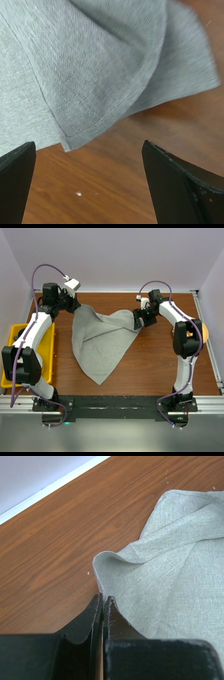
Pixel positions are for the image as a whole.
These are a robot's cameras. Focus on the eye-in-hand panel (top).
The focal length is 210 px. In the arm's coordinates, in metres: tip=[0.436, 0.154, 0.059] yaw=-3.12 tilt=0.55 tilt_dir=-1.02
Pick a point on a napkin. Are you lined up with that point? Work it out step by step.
Napkin: pixel (48, 58)
Going straight down, the gripper lands at: (91, 140)
Error right in the image ~ -0.027 m
Error up in the image ~ 0.059 m
Image right, in the arm's axes = (cos(yaw), sin(yaw)) = (cos(-3.12), sin(-3.12)) = (-1.000, -0.022)
Image up, in the arm's axes = (-sin(yaw), cos(yaw)) = (0.022, -1.000)
Move = error right * image right + error up * image up = -0.027 * (-1.000, -0.022) + 0.059 * (0.022, -1.000) = (0.028, -0.058) m
New position = tip + move = (0.436, 0.154) + (0.028, -0.058) = (0.464, 0.096) m
Distance to move = sqrt(0.028**2 + (-0.058)**2) = 0.064 m
Lined up (within 0.02 m)? 0.064 >= 0.02, so no
